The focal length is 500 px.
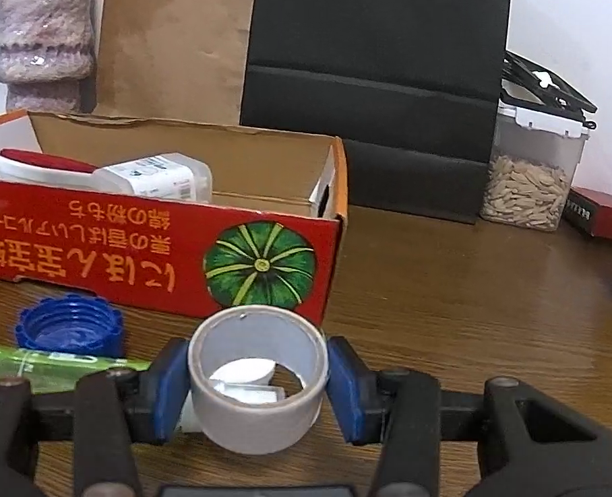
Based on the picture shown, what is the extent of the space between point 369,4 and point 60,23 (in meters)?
0.35

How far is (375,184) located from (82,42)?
1.260 feet

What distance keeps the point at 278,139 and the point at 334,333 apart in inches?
9.06

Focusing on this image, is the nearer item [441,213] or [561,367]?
[561,367]

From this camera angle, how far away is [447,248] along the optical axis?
427 mm

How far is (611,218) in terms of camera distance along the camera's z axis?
1.595ft

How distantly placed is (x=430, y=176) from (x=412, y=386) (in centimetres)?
41.7

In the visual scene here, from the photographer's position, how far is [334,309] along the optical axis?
30.9 centimetres

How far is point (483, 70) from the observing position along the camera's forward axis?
17.46 inches

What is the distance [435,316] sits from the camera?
31.5 cm

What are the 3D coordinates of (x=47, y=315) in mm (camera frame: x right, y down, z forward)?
(-130, 35, 229)

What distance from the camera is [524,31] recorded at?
1.723ft

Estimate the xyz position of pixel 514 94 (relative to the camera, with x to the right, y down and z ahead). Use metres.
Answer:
(0.218, -0.155, 0.469)

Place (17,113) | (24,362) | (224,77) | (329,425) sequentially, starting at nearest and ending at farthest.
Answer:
(24,362) < (329,425) < (17,113) < (224,77)

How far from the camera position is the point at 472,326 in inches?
12.13

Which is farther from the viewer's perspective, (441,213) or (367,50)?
(441,213)

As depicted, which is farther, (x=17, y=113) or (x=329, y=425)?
(x=17, y=113)

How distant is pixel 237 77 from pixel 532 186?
0.34m

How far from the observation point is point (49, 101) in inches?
20.89

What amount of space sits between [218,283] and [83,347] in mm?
83

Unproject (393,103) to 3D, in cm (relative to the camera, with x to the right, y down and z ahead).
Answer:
(8.7, -14.0, 46.9)

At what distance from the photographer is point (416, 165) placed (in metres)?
0.48

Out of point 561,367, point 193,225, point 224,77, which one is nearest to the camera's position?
point 193,225
